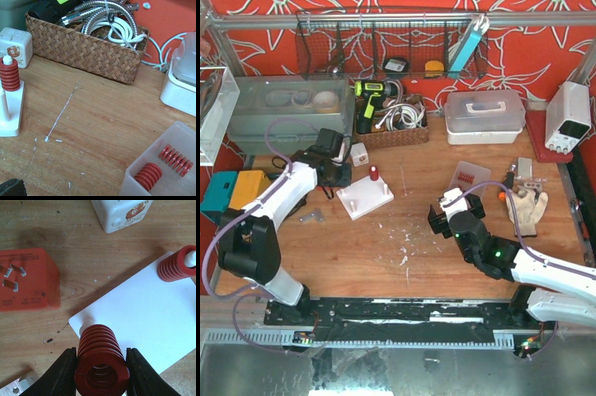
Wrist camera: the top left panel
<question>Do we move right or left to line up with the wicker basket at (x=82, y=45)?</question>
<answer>left</answer>
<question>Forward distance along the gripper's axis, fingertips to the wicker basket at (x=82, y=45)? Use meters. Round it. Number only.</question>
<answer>0.36</answer>
